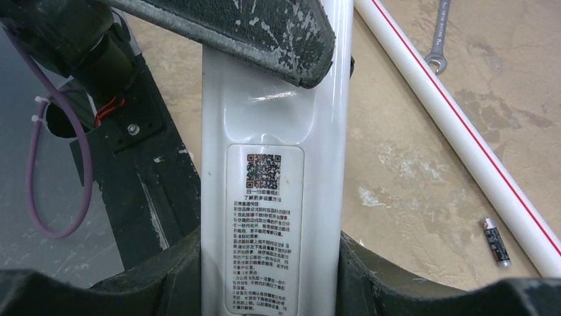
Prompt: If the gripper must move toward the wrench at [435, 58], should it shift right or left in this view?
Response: right

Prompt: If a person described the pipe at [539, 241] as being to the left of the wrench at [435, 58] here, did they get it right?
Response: no

